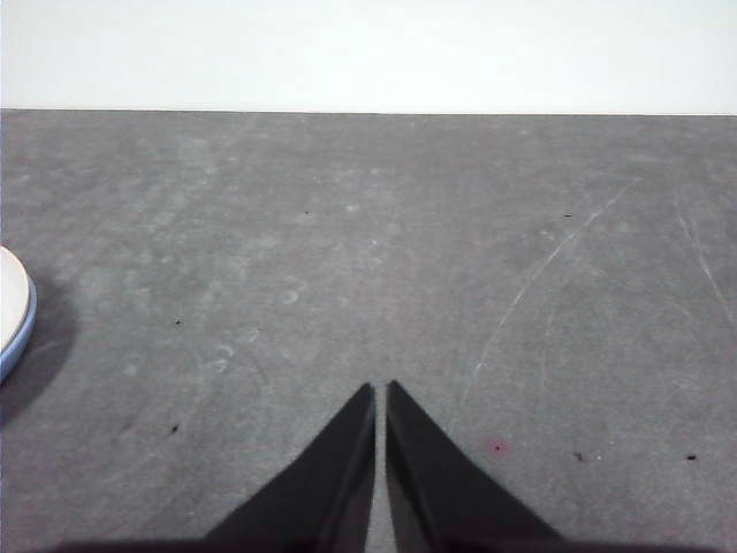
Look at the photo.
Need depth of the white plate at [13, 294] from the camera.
Around 0.315 m
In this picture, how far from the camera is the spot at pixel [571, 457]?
Around 0.246 m
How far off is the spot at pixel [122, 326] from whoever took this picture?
Around 0.323 m
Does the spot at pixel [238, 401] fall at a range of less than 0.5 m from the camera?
Yes
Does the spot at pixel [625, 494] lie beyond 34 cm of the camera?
No
